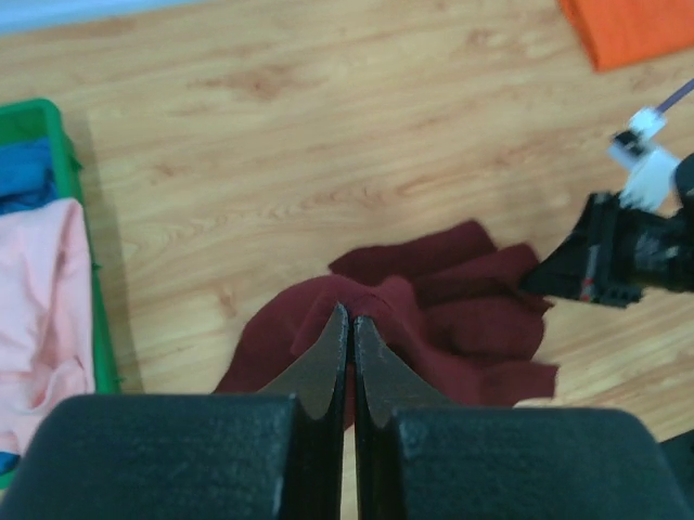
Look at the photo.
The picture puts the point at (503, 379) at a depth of 435 millimetres.
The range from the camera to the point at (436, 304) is 451 millimetres.
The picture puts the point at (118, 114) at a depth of 515 millimetres.
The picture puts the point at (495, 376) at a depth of 433 millimetres.
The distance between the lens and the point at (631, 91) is 581 millimetres.
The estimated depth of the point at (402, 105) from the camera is 548 millimetres.
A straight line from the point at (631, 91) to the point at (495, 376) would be 454 millimetres long.
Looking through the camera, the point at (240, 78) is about 541 millimetres away.
